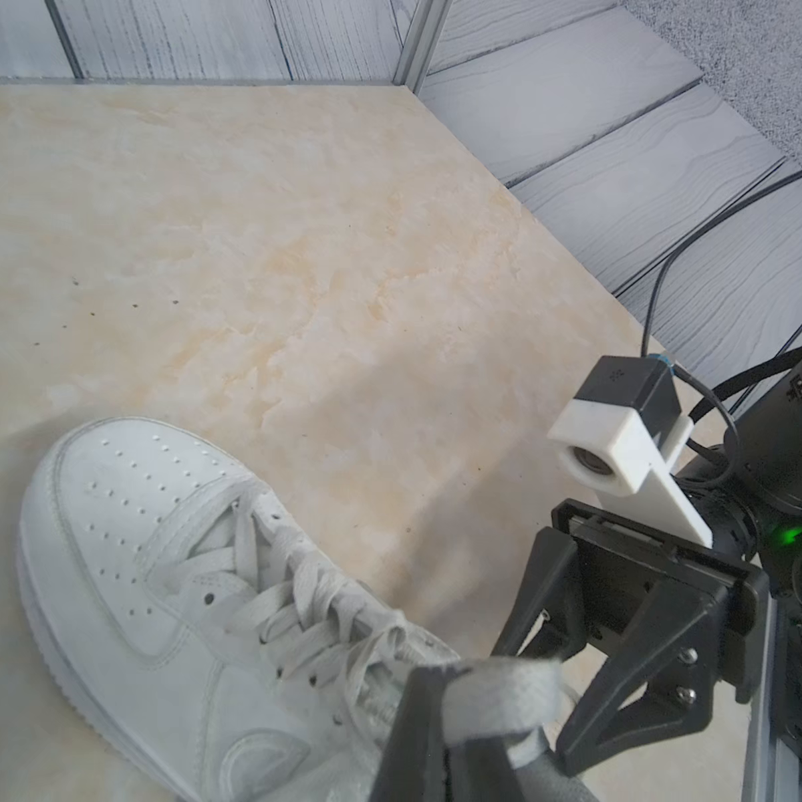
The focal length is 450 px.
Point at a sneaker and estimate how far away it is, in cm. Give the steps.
Position in the image: (234, 661)
Edge pixels: (106, 738), (296, 525)
Size in pixels = sqrt((296 - 106)**2 + (738 - 525)**2) = 285 px
Real size ~ 10.1 cm
Distance from the camera = focal length * real size / size in pixels = 450 * 10.1 / 285 = 15.9 cm
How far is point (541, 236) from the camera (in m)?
0.593
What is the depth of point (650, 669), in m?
0.163
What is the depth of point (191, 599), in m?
0.161
